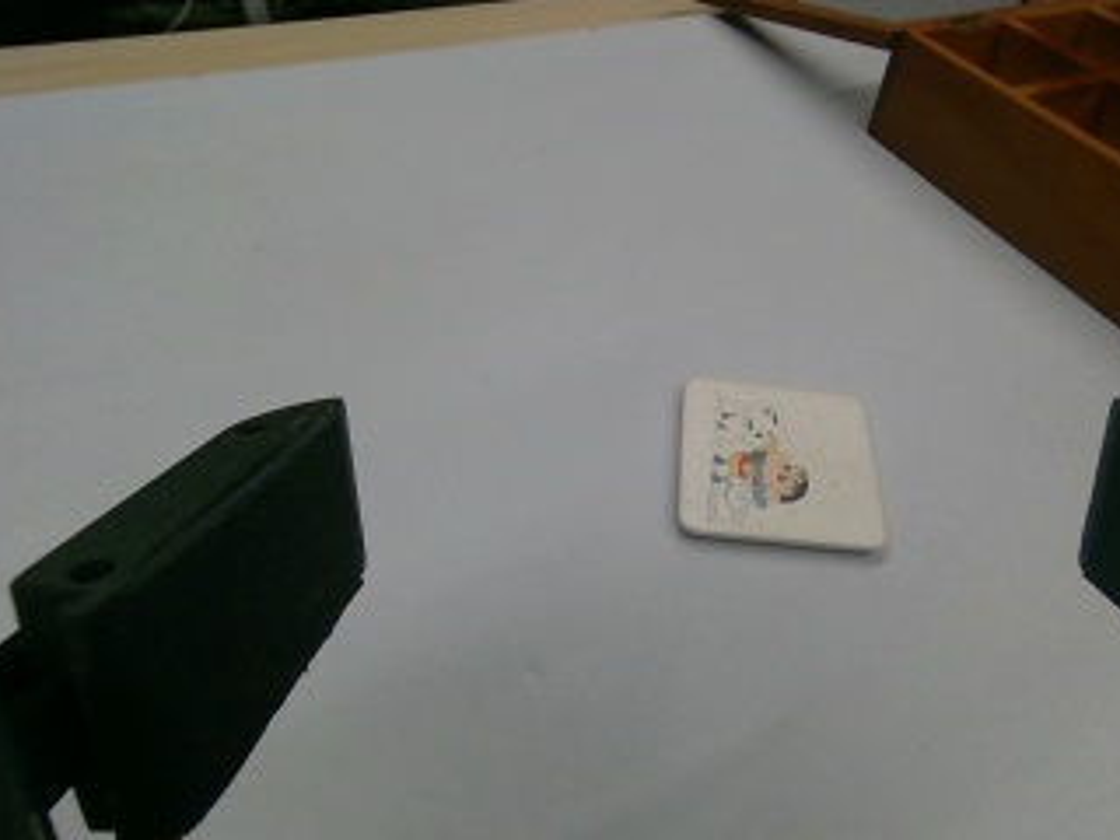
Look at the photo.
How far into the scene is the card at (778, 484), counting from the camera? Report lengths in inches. I'd say 8.4 inches.
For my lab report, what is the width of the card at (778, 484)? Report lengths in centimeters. Just about 5.5 centimeters.
